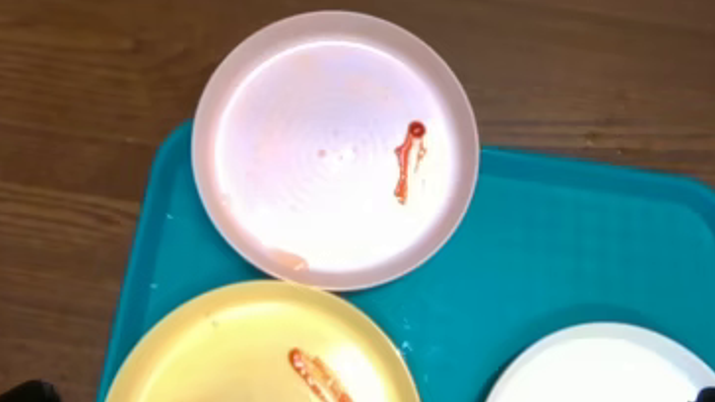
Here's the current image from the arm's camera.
<question>Before the grasp: does the white plate located at (325, 83) fit within a 30 cm grip aperture? Reply YES or NO.</question>
<answer>YES</answer>
<question>Estimate the camera's range to the white plate located at (325, 83). In centimeters, please. Digits only.</question>
<answer>43.5</answer>
